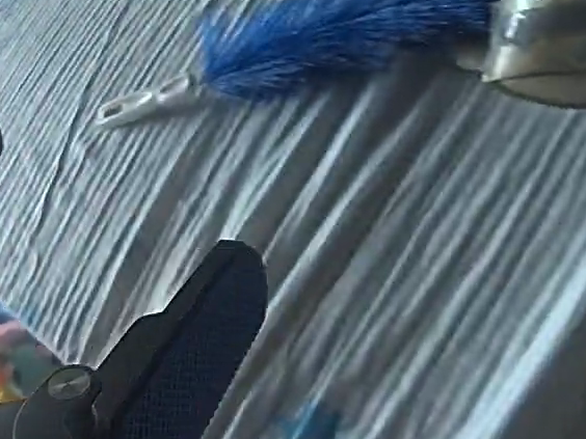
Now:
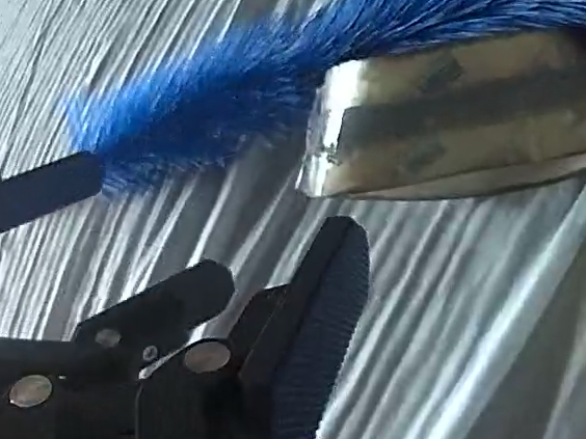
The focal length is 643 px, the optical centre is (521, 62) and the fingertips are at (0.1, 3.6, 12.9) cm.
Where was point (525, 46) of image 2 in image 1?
out of view
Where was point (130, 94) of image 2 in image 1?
[270, 12]
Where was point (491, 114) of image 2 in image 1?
out of view
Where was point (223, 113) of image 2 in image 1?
[385, 22]
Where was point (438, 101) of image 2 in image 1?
out of view
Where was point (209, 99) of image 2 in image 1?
[373, 9]
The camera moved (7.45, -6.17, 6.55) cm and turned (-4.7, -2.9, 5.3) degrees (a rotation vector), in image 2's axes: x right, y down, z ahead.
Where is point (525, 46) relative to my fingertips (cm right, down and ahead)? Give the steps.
Same point in image 1: out of view, so can't triangulate
Estimated depth ~ 21.8 cm
Right of the camera = (x - centre x) * depth / focal length = (525 - 521) * 21.8 / 643 = 0.1 cm
Down from the camera = (y - centre y) * depth / focal length = (46 - 62) * 21.8 / 643 = -0.5 cm
Offset = (right, down, depth) - fingertips = (0.1, -0.5, 21.8) - (0.1, 3.6, 12.9) = (0.0, -4.1, 8.9) cm
If I closed now, would that point be between the fingertips? no
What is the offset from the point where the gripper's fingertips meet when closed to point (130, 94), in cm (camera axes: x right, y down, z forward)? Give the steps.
Same point in image 1: (270, 12)
Lens distortion: too large to triangulate
Estimated depth ~ 28.2 cm
Right of the camera ~ -19.8 cm
Down from the camera ~ 1.6 cm
Offset = (right, down, depth) - fingertips = (-19.8, 1.6, 28.2) - (0.1, 3.6, 12.9) = (-19.9, -2.0, 15.3) cm
If I closed now, would that point be between the fingertips? no
